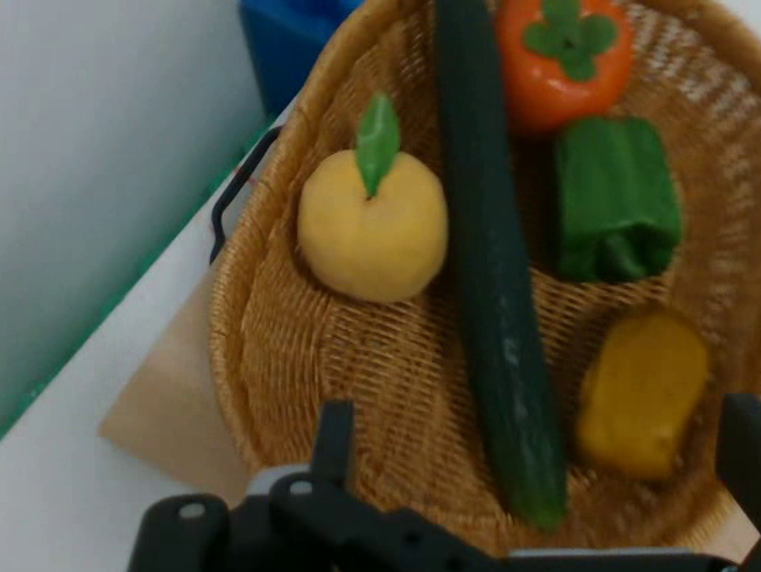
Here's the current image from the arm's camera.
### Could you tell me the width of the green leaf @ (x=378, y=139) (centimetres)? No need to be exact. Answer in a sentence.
The real-world width of the green leaf @ (x=378, y=139) is close to 2 cm.

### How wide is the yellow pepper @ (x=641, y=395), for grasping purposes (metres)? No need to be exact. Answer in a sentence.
In reality, the yellow pepper @ (x=641, y=395) is 0.05 m wide.

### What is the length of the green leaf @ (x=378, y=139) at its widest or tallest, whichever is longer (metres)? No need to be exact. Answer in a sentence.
At its longest, the green leaf @ (x=378, y=139) measures roughly 0.05 m.

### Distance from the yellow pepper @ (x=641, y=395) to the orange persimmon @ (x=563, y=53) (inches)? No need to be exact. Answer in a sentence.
Measured in 3D, the distance from the orange persimmon @ (x=563, y=53) to the yellow pepper @ (x=641, y=395) is 8 in.

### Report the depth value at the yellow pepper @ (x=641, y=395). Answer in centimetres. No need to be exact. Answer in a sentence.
The distance from the camera to the yellow pepper @ (x=641, y=395) is 39 cm.

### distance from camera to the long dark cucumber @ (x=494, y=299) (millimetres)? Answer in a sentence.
The camera is separated from the long dark cucumber @ (x=494, y=299) by 399 mm.

